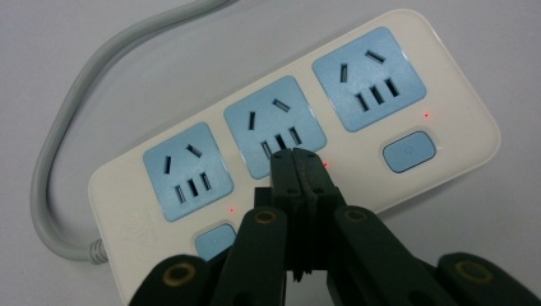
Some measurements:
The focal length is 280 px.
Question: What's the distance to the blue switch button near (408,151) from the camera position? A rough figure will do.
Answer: Approximately 105 millimetres

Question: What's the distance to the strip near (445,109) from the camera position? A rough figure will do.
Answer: Approximately 104 millimetres

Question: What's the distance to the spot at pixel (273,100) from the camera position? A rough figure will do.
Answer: Approximately 117 millimetres

